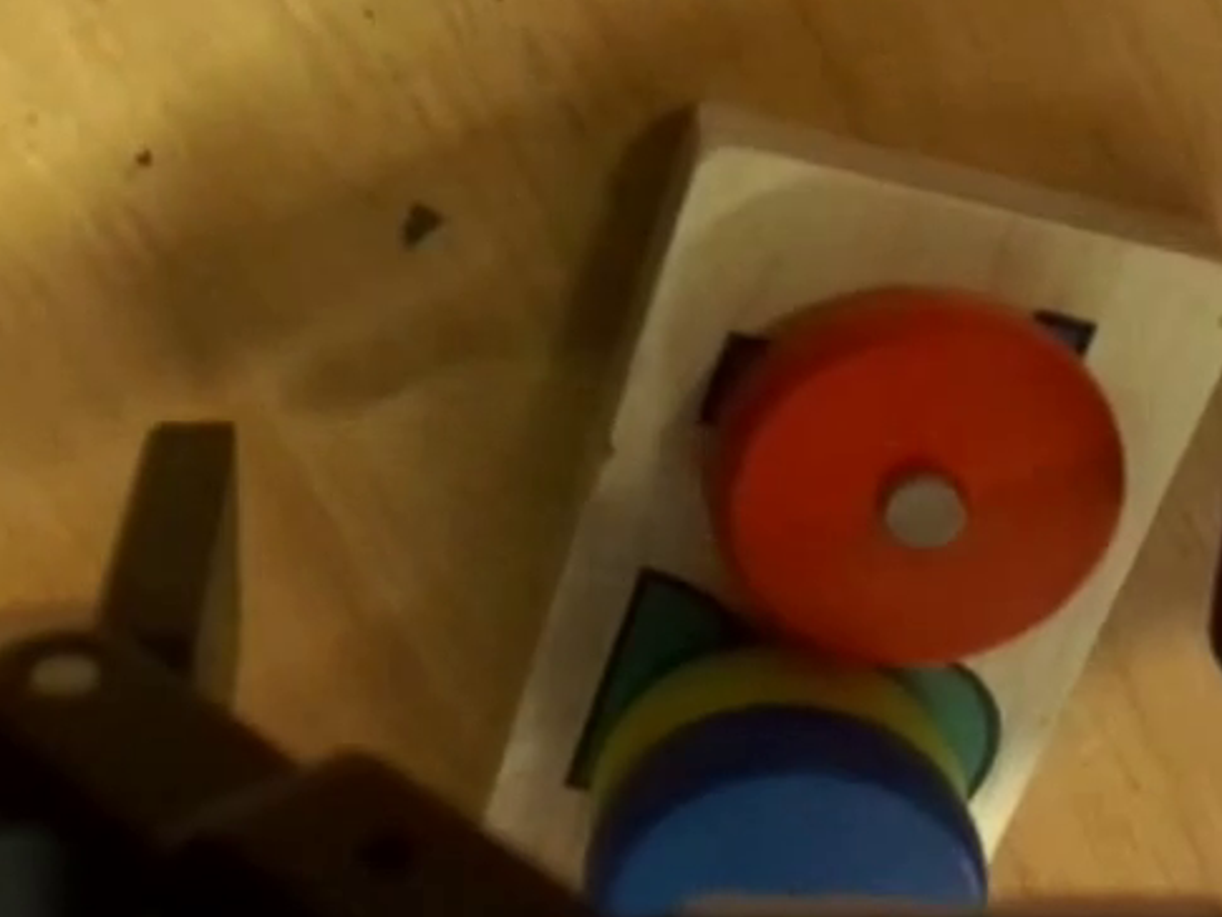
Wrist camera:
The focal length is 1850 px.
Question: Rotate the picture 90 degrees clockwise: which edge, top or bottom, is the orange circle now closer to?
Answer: Bottom.

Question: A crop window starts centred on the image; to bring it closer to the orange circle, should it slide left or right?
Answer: Right.

